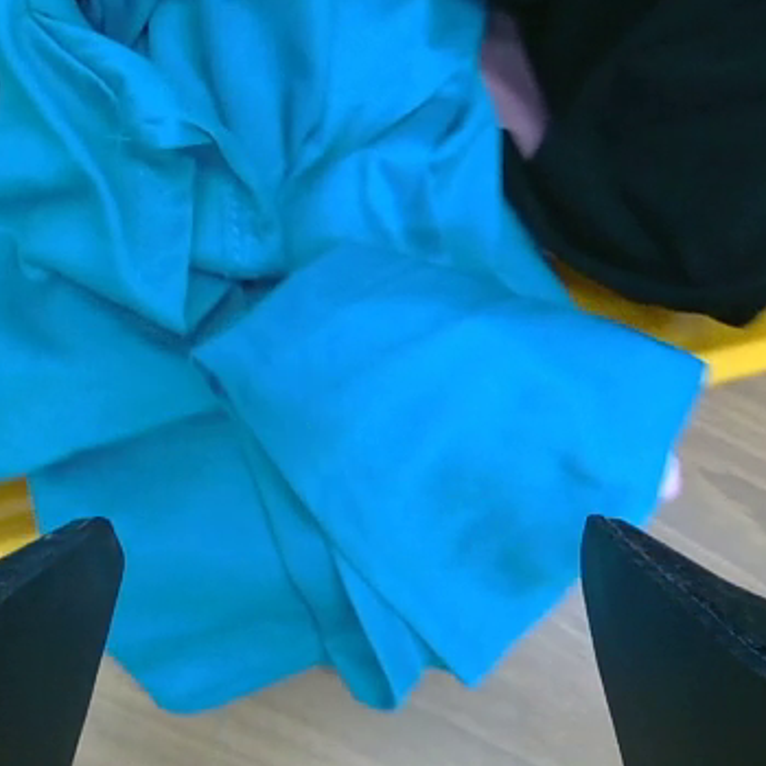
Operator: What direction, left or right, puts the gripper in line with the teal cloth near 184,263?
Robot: left
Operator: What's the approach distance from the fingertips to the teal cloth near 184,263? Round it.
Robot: approx. 0.09 m
